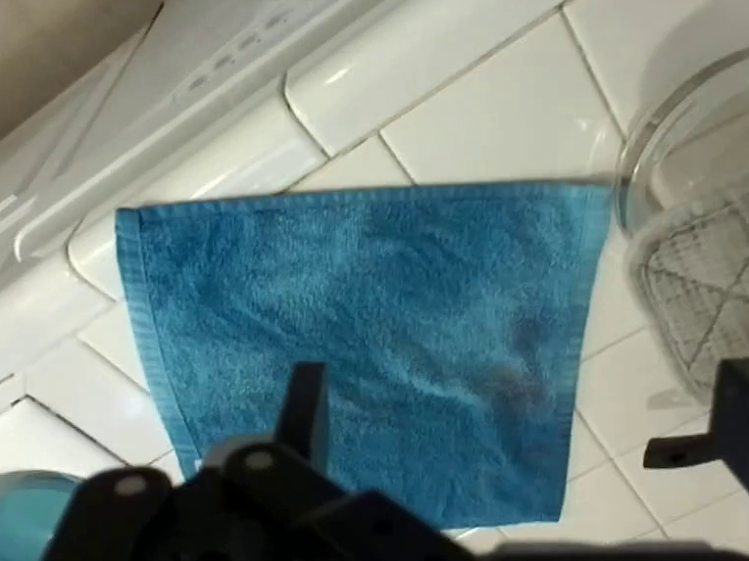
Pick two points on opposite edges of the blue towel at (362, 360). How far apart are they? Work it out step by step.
Physical size ≈ 28.6 cm
Opposite edges: (145, 370), (580, 351)
Apparent size = √((580 − 145)² + (370 − 351)²) = 435 px
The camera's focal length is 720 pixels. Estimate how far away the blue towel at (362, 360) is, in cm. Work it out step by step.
Distance from the camera = focal length × physical size / apparent size = 720 × 28.6 / 435 = 47.3 cm
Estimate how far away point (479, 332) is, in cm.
46.8
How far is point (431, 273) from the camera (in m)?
0.438
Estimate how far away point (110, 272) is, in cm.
41.2
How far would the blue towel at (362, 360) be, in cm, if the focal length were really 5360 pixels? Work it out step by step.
Distance from the camera = focal length × physical size / apparent size = 5360 × 28.6 / 435 = 352.4 cm
